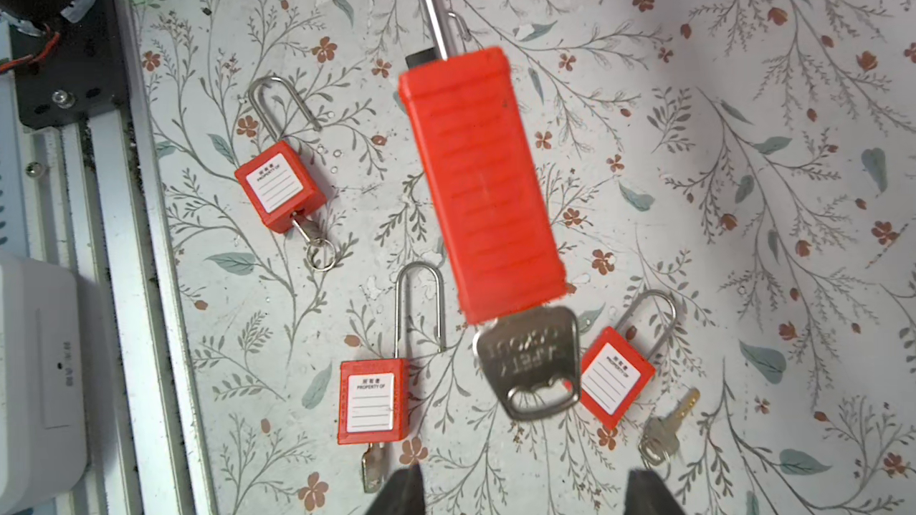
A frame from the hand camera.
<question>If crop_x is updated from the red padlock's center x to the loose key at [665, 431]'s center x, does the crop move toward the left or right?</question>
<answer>Right</answer>
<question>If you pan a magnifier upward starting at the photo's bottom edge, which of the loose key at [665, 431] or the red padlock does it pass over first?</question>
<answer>The loose key</answer>
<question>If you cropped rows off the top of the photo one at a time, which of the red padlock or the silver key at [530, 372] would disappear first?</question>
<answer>The red padlock</answer>
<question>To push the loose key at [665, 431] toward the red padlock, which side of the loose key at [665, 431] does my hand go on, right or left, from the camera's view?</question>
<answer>Right</answer>
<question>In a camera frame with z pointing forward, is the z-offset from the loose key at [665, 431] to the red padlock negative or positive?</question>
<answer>Negative</answer>
